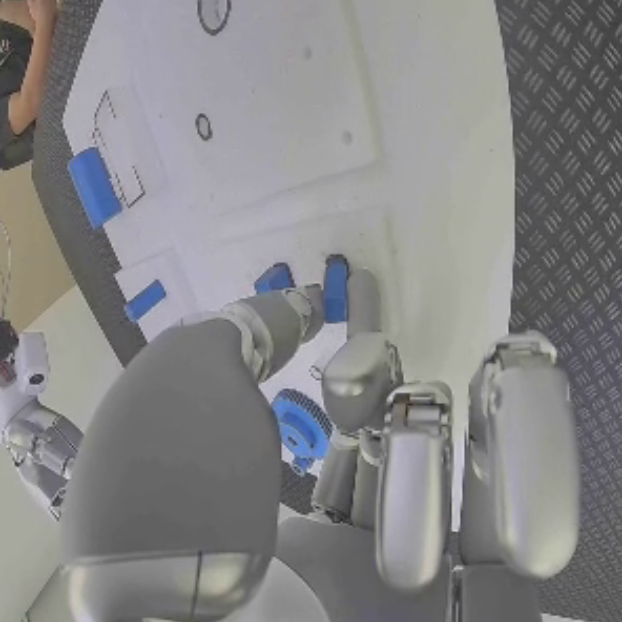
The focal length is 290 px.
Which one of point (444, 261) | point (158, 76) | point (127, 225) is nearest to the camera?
point (444, 261)

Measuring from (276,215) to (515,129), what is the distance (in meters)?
0.111

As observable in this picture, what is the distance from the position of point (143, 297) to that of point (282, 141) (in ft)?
0.562

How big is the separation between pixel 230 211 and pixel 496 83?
13.8cm

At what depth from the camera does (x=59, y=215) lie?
0.394 meters

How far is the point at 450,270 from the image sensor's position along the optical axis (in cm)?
11.2

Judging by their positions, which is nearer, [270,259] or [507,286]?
[507,286]

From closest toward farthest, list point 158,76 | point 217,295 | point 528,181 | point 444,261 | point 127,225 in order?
point 528,181 < point 444,261 < point 158,76 < point 217,295 < point 127,225

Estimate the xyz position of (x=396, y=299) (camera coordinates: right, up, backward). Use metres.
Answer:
(0.039, 0.005, -0.130)

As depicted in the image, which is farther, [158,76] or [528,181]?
[158,76]

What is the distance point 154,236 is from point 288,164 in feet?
0.504

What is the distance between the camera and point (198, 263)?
0.198 m

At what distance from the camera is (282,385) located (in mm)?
216

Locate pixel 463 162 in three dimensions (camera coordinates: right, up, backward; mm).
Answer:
(55, 45, -93)

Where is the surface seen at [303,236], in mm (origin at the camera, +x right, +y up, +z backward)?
(-4, 30, -140)

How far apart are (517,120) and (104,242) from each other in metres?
0.398

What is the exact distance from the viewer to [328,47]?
0.095m

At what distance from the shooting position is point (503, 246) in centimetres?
9.7

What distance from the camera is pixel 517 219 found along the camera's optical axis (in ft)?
0.310

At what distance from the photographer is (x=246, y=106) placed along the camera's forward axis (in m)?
0.123

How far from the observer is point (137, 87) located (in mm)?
156

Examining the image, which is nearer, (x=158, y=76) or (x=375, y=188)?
(x=375, y=188)
